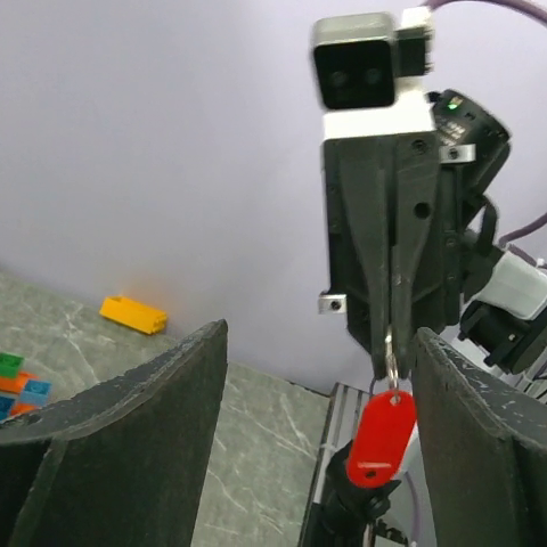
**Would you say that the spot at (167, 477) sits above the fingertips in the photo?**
no

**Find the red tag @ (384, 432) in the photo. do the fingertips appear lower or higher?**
higher

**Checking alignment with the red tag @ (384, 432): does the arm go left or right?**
right

